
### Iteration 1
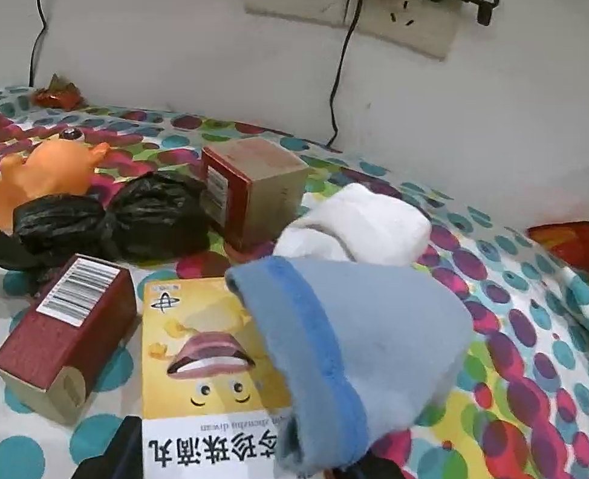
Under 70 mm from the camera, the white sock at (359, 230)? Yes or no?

no


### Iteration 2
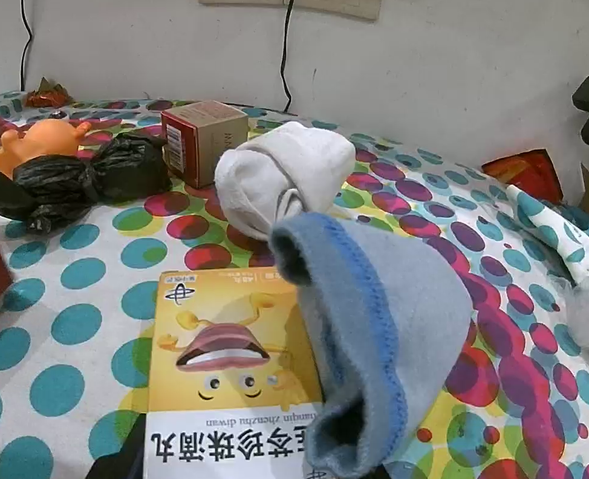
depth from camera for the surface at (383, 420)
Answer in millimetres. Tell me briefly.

I'd estimate 69 mm.

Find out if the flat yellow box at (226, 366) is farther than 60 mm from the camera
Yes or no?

yes

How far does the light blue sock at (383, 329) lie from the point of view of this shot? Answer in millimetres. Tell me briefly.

I'd estimate 74 mm.

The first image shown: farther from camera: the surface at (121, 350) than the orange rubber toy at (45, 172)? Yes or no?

no


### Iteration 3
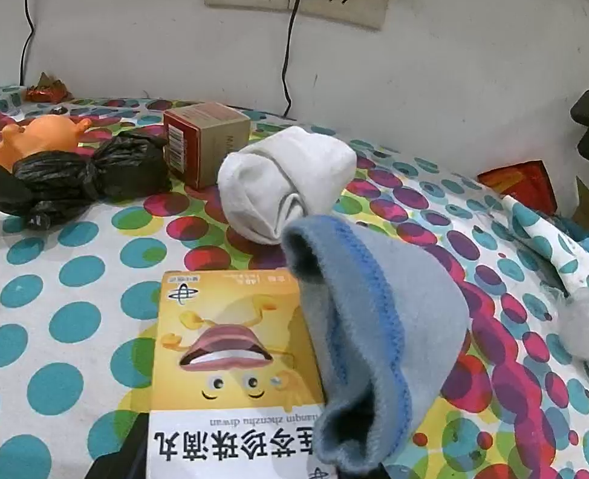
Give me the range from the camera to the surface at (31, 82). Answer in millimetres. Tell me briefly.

The surface at (31, 82) sits about 401 mm away.

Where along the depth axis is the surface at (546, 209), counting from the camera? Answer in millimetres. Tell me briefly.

The surface at (546, 209) sits about 332 mm away.

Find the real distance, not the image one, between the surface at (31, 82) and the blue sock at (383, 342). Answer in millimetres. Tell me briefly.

My estimate is 563 mm.

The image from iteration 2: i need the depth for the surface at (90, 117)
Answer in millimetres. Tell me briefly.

It's roughly 347 mm from the lens.

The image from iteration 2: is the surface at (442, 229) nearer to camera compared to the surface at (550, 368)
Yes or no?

no

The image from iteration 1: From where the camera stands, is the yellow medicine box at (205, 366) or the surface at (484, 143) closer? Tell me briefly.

The yellow medicine box at (205, 366) is closest.

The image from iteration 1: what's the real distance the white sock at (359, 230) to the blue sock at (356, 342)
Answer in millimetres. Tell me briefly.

Close to 66 mm.

